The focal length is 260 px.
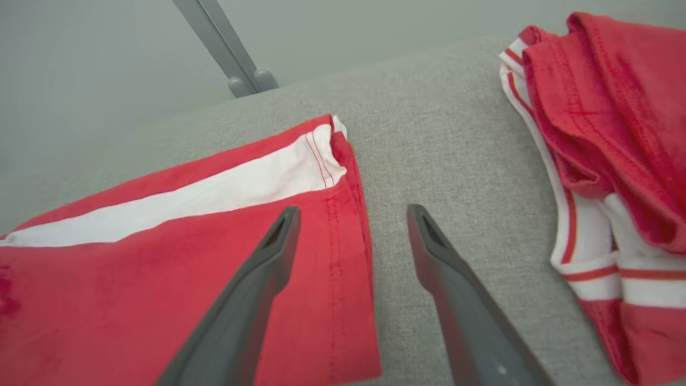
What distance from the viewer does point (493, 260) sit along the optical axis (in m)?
0.125

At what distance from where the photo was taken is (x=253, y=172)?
18.3 cm

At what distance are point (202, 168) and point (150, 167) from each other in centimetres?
8.6

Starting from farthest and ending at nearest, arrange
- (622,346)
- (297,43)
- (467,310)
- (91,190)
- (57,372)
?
(297,43), (91,190), (57,372), (622,346), (467,310)

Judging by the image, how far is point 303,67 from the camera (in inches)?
22.79

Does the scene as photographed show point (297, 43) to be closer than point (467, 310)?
No

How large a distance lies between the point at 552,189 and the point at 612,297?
57 millimetres

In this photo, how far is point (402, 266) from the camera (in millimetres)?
135

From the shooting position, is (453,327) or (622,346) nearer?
(453,327)

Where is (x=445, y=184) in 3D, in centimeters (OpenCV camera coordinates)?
(6.0, -0.4, 15.4)

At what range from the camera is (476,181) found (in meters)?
0.150

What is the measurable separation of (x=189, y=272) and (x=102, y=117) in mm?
788

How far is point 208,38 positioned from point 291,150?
19.75 inches

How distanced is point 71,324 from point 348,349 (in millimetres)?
181

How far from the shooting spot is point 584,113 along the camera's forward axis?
12.5cm

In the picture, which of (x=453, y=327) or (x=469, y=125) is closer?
(x=453, y=327)

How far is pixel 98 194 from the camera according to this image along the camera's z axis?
220 millimetres

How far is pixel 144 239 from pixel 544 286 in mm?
235

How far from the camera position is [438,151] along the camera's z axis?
0.168 m

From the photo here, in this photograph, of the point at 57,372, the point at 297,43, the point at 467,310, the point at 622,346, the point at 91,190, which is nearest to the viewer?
the point at 467,310

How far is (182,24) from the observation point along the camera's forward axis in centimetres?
50.0

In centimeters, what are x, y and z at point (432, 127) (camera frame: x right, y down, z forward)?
(6.2, -4.5, 18.1)

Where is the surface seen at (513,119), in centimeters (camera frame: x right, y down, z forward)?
(11.0, -4.7, 16.8)
